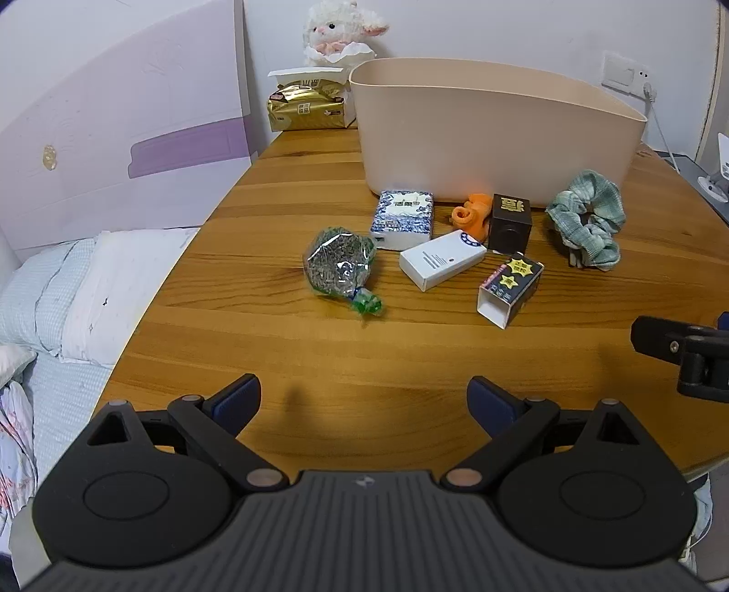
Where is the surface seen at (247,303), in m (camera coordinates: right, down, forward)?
(-0.089, 0.005, 0.245)

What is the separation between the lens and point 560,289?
0.231 m

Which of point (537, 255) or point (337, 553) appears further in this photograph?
point (537, 255)

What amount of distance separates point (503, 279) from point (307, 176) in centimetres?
26.4

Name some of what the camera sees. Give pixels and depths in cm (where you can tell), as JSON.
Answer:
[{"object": "blue-and-white patterned pack", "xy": [403, 219], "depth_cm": 26.3}, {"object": "small dark brown cube box", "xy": [509, 223], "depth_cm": 24.2}, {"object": "wooden worktop", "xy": [318, 355], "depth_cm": 21.0}, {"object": "bed", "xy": [59, 296]}, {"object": "fluffy white lamb plush", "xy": [339, 29], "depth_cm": 46.1}, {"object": "big beige bin", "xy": [492, 136], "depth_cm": 24.6}]

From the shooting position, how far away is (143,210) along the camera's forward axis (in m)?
0.763

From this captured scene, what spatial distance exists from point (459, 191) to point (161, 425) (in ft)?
0.948

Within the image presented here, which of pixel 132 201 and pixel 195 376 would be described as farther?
pixel 132 201

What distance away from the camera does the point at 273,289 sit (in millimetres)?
253

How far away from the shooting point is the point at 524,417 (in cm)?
8.3

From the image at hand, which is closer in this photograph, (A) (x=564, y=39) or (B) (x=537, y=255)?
(B) (x=537, y=255)

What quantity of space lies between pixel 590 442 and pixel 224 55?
0.778 metres

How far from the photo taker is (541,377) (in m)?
0.184

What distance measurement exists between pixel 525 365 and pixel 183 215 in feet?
2.771

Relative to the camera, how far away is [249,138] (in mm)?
649

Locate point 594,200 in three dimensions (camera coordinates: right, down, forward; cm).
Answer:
(20.0, -8.4, 24.0)

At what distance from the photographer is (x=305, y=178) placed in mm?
375

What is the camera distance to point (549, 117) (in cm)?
22.2
